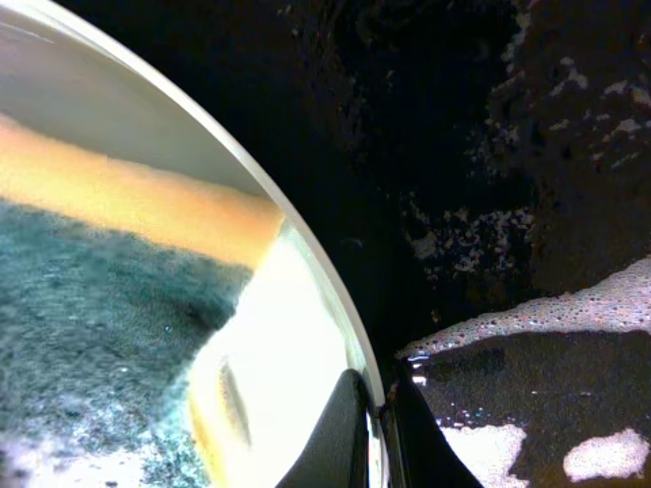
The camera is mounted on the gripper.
Distance from camera: which is greater, the surface at x=501, y=431 or the surface at x=327, y=92?
A. the surface at x=501, y=431
B. the surface at x=327, y=92
A
depth from camera for the surface at x=248, y=275
A. 0.02 meters
B. 0.18 meters
C. 0.04 meters
D. 0.09 meters
D
Estimate, in the real 3D scene, the distance from the surface at x=220, y=313 to the surface at x=26, y=86.
A. 0.13 meters
B. 0.08 meters
C. 0.20 meters
D. 0.05 meters
D
